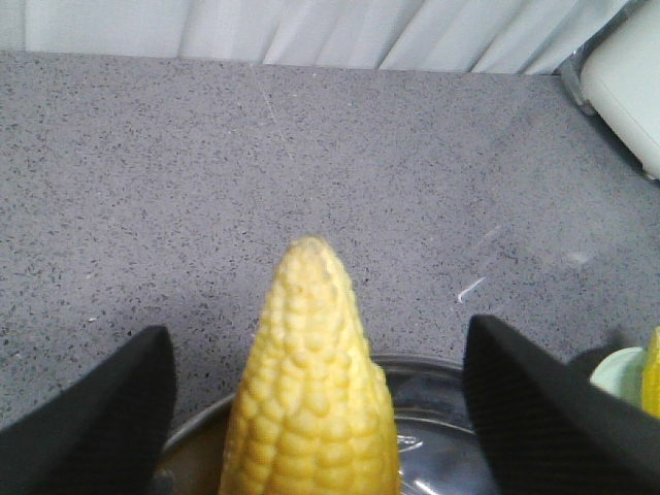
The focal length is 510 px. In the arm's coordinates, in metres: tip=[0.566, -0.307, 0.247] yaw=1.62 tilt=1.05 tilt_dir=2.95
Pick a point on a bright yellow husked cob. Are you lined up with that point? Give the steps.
Bright yellow husked cob: at (312, 430)
Going straight down, the gripper lands at: (318, 352)
Offset right in the image: about -0.006 m
Offset up in the image: about -0.021 m
Image right, in the arm's axes = (cos(yaw), sin(yaw)) = (cos(1.62), sin(1.62)) = (-0.049, 0.999)
Image up, in the arm's axes = (-sin(yaw), cos(yaw)) = (-0.999, -0.049)
Move = offset right * image right + offset up * image up = -0.006 * (-0.049, 0.999) + (-0.021) * (-0.999, -0.049) = (0.021, -0.005) m
New position = tip + move = (0.566, -0.307) + (0.021, -0.005) = (0.587, -0.312) m
Length of the move = sqrt(0.021^2 + (-0.005)^2) = 0.022 m
Lined up (within 0.02 m)? 0.022 >= 0.02, so no
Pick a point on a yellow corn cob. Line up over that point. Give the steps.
Yellow corn cob: at (652, 368)
Going straight down, the gripper lands at: (318, 352)
Offset right in the image: about 0.305 m
Offset up in the image: about 0.081 m (as if seen from straight overhead; perspective puts the point's pixel below the landing spot)
Image right, in the arm's axes = (cos(yaw), sin(yaw)) = (cos(1.62), sin(1.62)) = (-0.049, 0.999)
Image up, in the arm's axes = (-sin(yaw), cos(yaw)) = (-0.999, -0.049)
Move = offset right * image right + offset up * image up = 0.305 * (-0.049, 0.999) + 0.081 * (-0.999, -0.049) = (-0.096, 0.301) m
New position = tip + move = (0.566, -0.307) + (-0.096, 0.301) = (0.470, -0.006) m
Length of the move = sqrt((-0.096)^2 + 0.301^2) = 0.316 m
Lined up before moving (within 0.02 m)? 0.316 >= 0.02, so no
